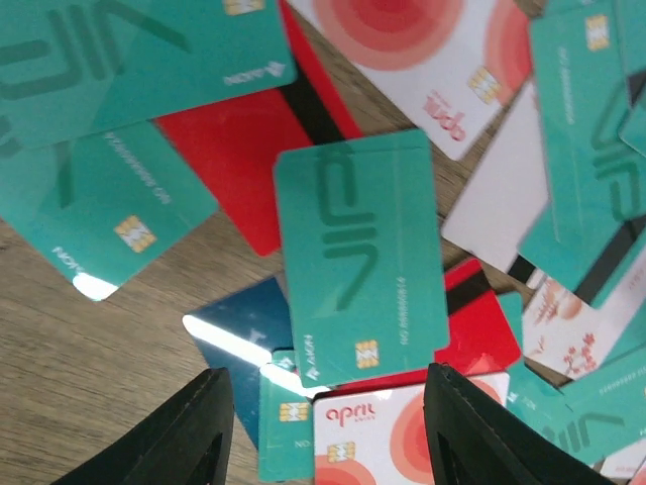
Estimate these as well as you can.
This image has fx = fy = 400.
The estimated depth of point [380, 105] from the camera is 13.7 cm.
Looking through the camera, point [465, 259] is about 15.7 cm away.
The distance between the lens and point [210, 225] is 13.5 cm.
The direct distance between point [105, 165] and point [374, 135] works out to 8.9 cm.
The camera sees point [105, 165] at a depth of 12.4 cm.
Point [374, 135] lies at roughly 13.9 cm from the camera.
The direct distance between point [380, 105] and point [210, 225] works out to 7.2 cm.
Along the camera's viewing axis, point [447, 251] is 15.5 cm out.
